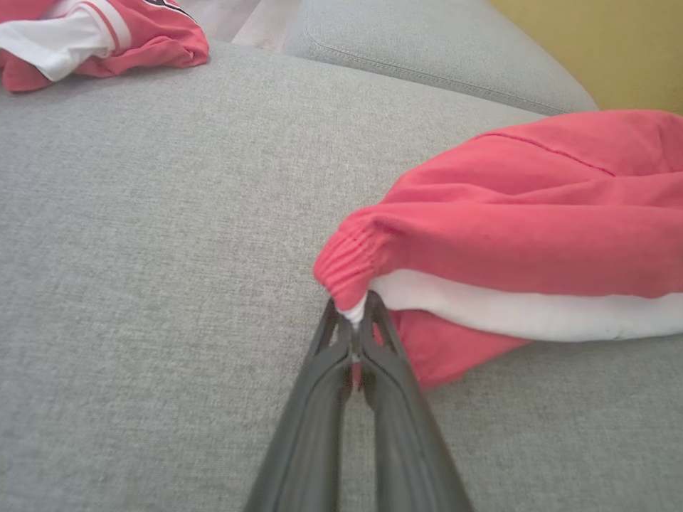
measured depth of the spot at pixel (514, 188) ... 0.140 meters.
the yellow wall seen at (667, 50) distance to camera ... 0.531 meters.
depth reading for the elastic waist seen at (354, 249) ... 0.095 meters.
